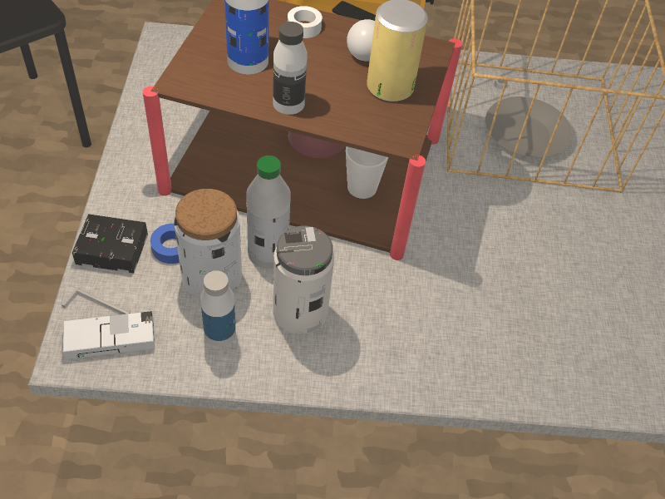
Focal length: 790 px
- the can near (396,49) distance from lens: 3.3 ft
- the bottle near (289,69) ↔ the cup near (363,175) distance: 0.8 ft
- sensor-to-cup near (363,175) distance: 3.8 ft
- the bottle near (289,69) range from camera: 3.2 ft
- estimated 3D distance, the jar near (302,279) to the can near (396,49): 1.0 ft
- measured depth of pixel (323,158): 4.2 ft
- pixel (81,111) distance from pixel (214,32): 4.3 ft
